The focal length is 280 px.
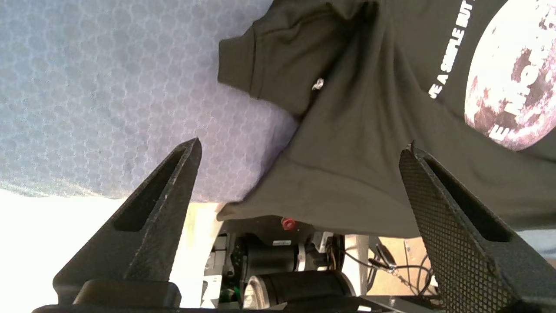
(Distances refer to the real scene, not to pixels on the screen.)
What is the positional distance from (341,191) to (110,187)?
0.531 feet

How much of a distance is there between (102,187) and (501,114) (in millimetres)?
296

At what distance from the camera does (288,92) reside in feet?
0.533

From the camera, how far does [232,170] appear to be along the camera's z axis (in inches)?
7.39

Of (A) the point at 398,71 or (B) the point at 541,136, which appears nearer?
(A) the point at 398,71

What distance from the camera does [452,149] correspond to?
209 mm

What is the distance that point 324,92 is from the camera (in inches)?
6.51

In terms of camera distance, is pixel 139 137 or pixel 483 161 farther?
pixel 483 161

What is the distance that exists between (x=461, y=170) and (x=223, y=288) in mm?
571

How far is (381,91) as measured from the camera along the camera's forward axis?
178mm

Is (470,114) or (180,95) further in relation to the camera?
(470,114)

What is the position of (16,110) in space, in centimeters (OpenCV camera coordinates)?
(-13.2, -2.5, 14.2)

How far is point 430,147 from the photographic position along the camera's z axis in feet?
0.676

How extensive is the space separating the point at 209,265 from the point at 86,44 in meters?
0.534

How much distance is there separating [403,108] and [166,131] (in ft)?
0.500

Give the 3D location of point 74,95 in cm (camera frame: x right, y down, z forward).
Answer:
(-10.3, -3.3, 14.2)

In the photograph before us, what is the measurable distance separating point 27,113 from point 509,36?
301 mm

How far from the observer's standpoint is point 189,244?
1.775ft

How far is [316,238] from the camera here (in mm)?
726

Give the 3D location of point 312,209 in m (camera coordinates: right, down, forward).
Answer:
(0.028, 0.040, 0.230)

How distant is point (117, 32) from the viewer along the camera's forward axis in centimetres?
13.2
